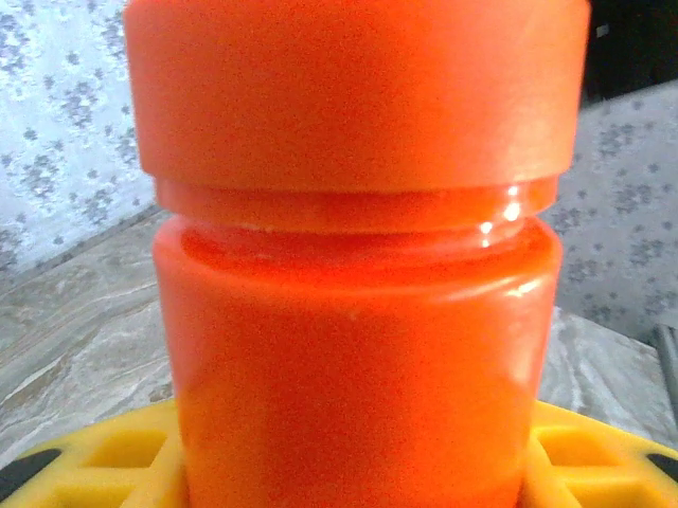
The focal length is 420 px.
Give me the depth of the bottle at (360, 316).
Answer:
4.4 centimeters
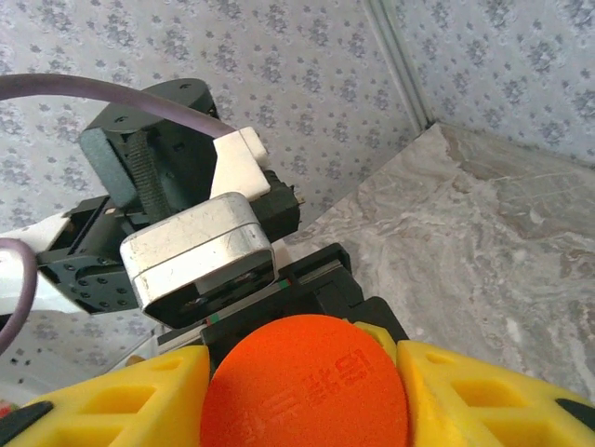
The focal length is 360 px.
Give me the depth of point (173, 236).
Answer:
10.6 centimeters
